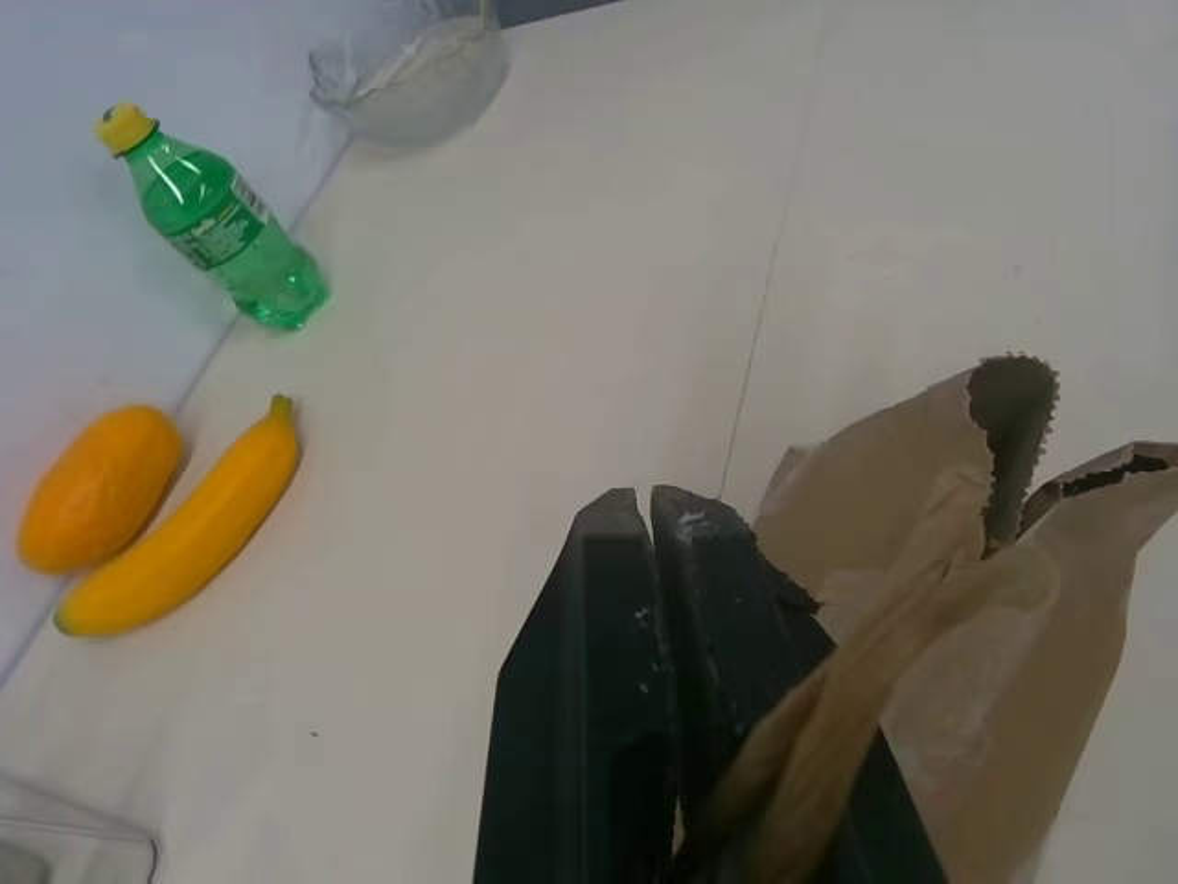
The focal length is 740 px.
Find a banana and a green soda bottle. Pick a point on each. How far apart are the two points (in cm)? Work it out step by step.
Banana: pixel (170, 566), depth ≈ 39.0 cm
Green soda bottle: pixel (197, 203), depth ≈ 43.4 cm
Offset across the image ≈ 21.1 cm
Depth offset = 43.4 − 39.0 = 4.4 cm
Distance = √(offset across the image² + depth offset²) = √(21.1² + 4.4²) = 21.6 cm
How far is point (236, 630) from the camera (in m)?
0.381
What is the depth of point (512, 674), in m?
0.066
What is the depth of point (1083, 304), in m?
0.297
